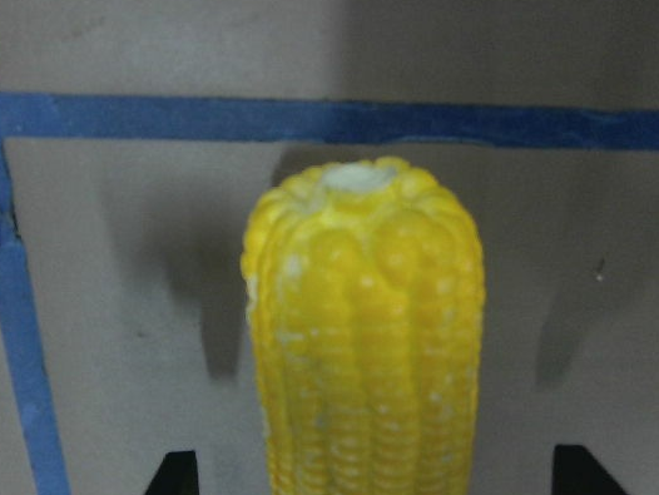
**Question:** Say the depth of the spot at pixel (188, 484). In inches, please. Digits only.
**Answer:** 5.4

**Question:** How far away from the viewer does the spot at pixel (150, 108) sit (inches)? Digits only.
**Answer:** 5.1

**Question:** Find the distance between the spot at pixel (310, 255) and the camera. In inches, please. Digits only.
**Answer:** 4.2

**Question:** Tell me the distance from the camera to the spot at pixel (286, 199). In inches, please. Digits only.
**Answer:** 4.5

**Question:** Which object, the spot at pixel (487, 285) or the spot at pixel (305, 87), has more distance to the camera?
**Answer:** spot at pixel (487, 285)

**Question:** Straight-line distance, the spot at pixel (305, 87) to the spot at pixel (286, 199) (inches)? Digits only.
**Answer:** 1.2

**Question:** distance from camera to the spot at pixel (609, 390) (inches)? Digits only.
**Answer:** 6.8

